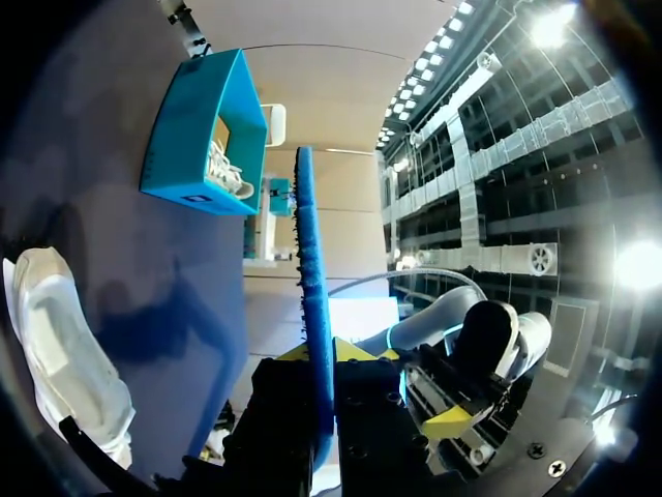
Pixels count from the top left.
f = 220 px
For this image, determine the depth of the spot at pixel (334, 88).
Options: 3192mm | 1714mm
1714mm
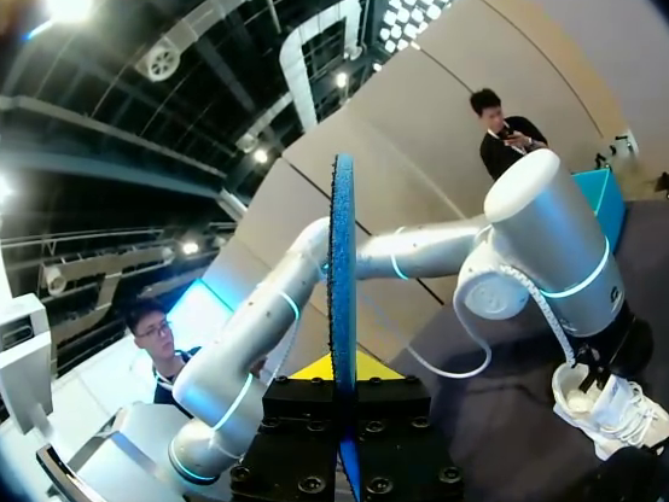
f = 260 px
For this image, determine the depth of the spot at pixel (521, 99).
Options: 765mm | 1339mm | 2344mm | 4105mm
1339mm
